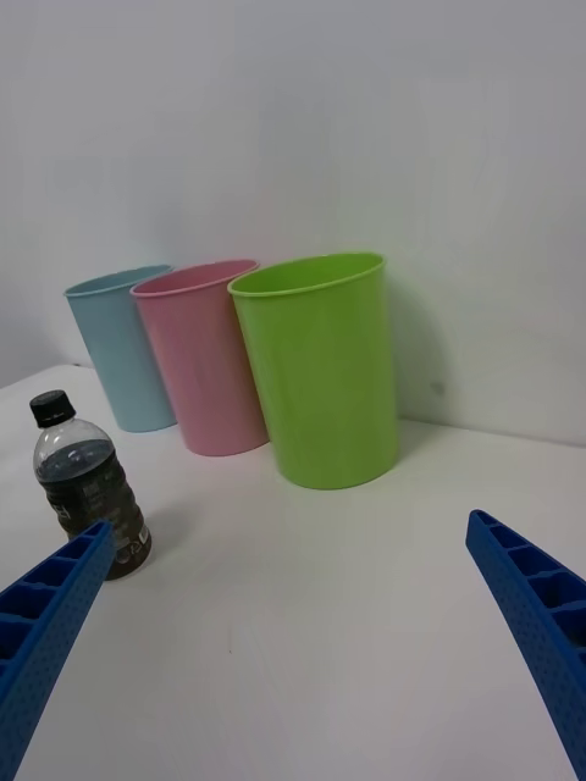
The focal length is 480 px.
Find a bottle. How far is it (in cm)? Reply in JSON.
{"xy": [79, 472], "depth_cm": 40.6}
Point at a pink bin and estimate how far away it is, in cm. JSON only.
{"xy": [194, 332], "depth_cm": 54.9}
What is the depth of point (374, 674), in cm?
32.3
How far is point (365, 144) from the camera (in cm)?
50.3
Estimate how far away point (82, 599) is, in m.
0.114
